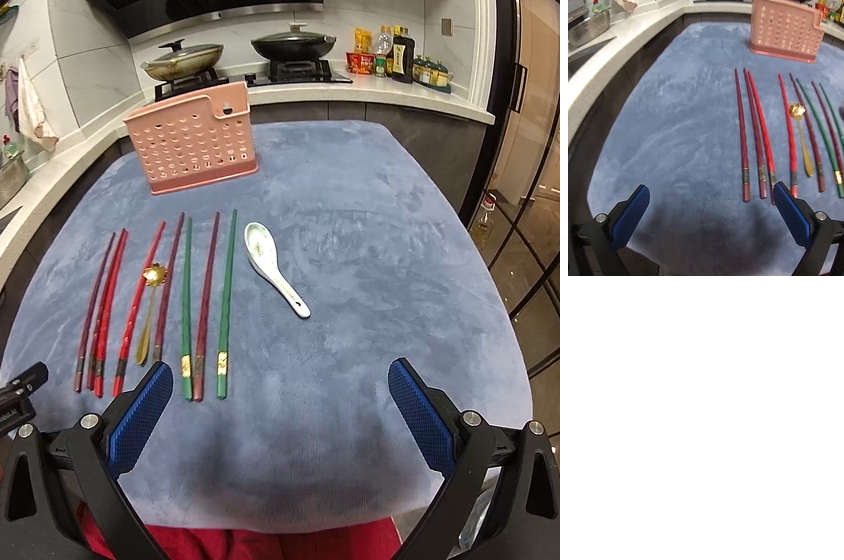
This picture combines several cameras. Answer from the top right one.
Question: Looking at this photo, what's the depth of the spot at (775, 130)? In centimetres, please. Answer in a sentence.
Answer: It's roughly 20.5 cm from the lens.

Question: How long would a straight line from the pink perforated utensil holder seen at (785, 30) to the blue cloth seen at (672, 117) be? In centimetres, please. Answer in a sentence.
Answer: They're about 31.0 cm apart.

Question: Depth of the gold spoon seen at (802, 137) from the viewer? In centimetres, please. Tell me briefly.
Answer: 19.5 cm or so.

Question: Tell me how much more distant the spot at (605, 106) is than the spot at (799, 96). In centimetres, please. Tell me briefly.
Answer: Around 4.2 cm, I think.

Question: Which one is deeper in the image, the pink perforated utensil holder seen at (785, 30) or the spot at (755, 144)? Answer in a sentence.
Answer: The pink perforated utensil holder seen at (785, 30) lies farther out.

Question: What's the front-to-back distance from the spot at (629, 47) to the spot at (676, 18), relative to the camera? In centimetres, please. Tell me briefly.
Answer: 20.4 cm more distance.

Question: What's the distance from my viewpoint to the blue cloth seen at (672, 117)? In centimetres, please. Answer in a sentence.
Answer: I'd say 23.2 cm.

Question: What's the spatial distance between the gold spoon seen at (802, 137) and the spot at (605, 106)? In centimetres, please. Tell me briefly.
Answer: Around 37.1 cm, point to point.

